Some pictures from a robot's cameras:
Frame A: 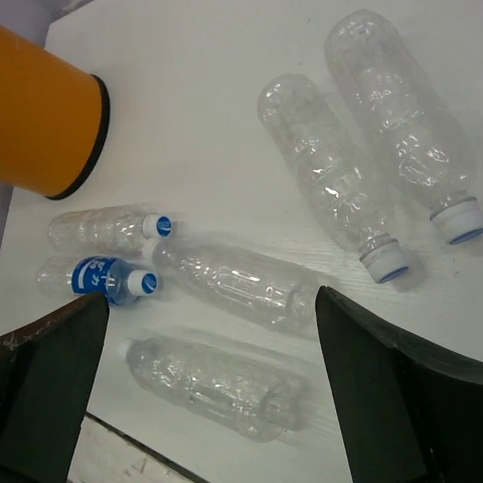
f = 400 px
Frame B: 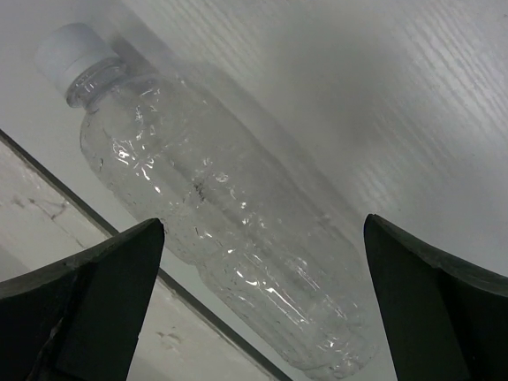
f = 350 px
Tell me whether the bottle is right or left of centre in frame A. right
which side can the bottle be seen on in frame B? left
